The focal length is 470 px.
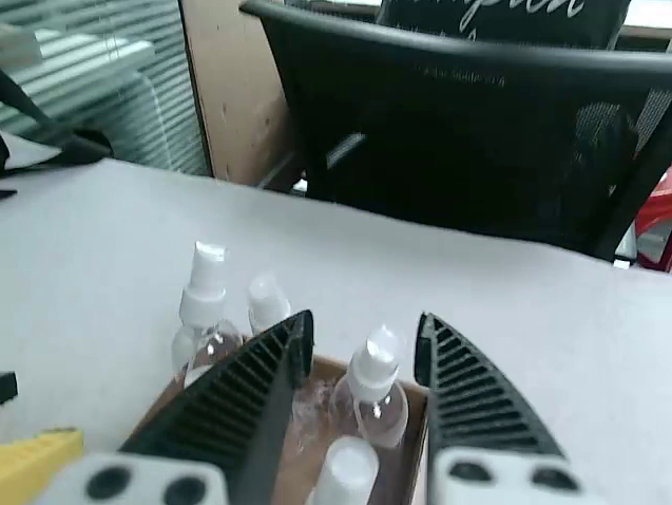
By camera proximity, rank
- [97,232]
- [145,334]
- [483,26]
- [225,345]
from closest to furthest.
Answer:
1. [225,345]
2. [145,334]
3. [97,232]
4. [483,26]

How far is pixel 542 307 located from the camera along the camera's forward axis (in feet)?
1.48

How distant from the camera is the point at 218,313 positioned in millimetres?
257

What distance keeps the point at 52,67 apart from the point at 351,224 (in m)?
0.69

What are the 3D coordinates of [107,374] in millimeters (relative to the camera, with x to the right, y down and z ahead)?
(-181, 97, 381)

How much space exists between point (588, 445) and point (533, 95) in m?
0.32

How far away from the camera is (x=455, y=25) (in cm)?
70.2

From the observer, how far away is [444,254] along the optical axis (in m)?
0.51

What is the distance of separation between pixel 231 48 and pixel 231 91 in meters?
0.10

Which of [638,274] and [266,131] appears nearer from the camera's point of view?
[638,274]

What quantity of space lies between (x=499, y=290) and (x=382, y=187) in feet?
0.85

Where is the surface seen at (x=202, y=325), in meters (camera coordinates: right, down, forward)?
(-0.072, 0.039, 0.256)

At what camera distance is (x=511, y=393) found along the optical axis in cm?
9.6

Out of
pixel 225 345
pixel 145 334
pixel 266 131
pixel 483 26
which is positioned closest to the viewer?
pixel 225 345

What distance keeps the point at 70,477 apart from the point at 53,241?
0.52m

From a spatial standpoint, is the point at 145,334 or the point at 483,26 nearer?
the point at 145,334

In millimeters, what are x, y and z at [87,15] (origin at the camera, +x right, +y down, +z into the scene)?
(-467, -445, 899)

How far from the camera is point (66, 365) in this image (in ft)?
1.27

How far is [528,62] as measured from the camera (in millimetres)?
428

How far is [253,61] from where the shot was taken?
4.306 ft

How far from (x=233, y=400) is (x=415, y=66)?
0.46 metres

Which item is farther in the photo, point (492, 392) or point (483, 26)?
point (483, 26)

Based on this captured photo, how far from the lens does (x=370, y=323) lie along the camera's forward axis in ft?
1.41
